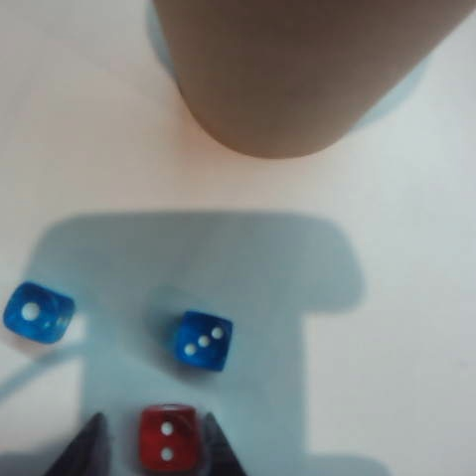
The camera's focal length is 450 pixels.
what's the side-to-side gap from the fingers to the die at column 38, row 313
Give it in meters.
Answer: Probably 0.027 meters to the left.
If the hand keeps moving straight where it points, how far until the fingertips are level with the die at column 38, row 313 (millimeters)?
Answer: 15 millimeters along the approach axis.
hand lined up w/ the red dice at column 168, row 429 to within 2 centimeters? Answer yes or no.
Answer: Yes.
